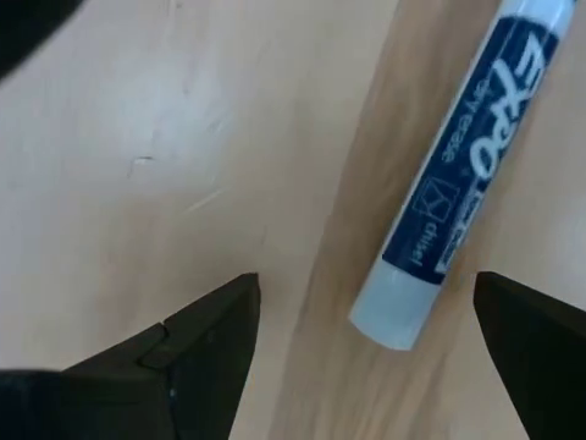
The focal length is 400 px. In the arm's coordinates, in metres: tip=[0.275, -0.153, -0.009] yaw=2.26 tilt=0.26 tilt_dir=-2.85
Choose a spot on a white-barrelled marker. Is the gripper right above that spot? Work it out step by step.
White-barrelled marker: at (391, 309)
Where the gripper would land: (372, 292)
Offset right in the image ≈ 0.005 m
Offset up in the image ≈ -0.004 m
Image right, in the arm's axes = (cos(yaw), sin(yaw)) = (cos(2.26), sin(2.26)) = (-0.636, 0.772)
Image up, in the arm's axes = (-sin(yaw), cos(yaw)) = (-0.772, -0.636)
Move = offset right × image right + offset up × image up = 0.005 × (-0.636, 0.772) + (-0.004) × (-0.772, -0.636) = (0.000, 0.006) m
Goal = tip + move = (0.275, -0.153) + (0.000, 0.006) = (0.275, -0.147) m
Length of the move = √(0.000² + 0.006²) = 0.006 m
Lined up (within 0.02 m)? 0.006 < 0.02, so yes
